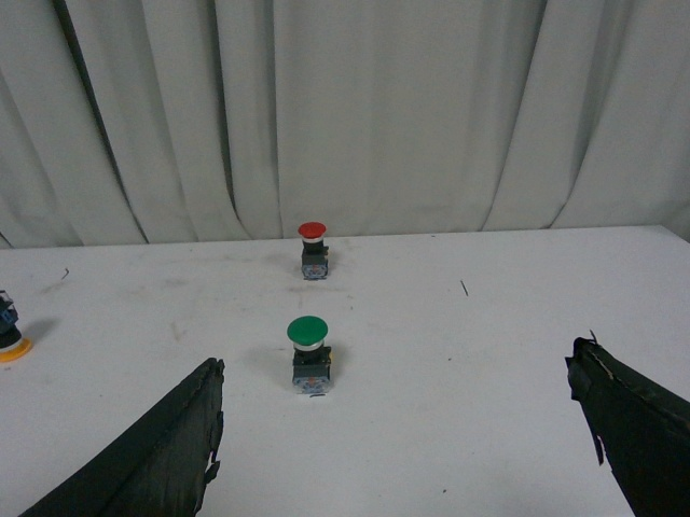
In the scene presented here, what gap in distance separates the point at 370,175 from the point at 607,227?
0.42 m

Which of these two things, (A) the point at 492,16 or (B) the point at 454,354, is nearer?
(B) the point at 454,354

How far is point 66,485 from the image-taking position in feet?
0.22

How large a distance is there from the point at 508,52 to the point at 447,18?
98 mm

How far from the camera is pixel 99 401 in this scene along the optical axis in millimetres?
432

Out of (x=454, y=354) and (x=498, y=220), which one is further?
(x=498, y=220)

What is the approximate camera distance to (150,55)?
54.5cm

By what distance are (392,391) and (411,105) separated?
37.8 cm

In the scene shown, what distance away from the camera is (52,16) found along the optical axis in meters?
0.52

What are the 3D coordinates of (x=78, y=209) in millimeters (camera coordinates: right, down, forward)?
(-416, -85, 662)

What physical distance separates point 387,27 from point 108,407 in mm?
532

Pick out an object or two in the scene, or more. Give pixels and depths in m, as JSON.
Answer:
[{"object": "larger green-capped button", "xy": [308, 353], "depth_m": 0.397}]

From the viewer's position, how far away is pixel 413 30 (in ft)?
1.73

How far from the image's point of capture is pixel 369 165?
2.075 feet

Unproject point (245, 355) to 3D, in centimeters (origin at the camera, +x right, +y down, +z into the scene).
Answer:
(-11.3, 10.3, 48.1)

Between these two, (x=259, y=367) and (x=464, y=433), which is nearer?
(x=464, y=433)

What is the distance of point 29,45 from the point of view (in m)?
0.52

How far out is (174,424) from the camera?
3.19 inches
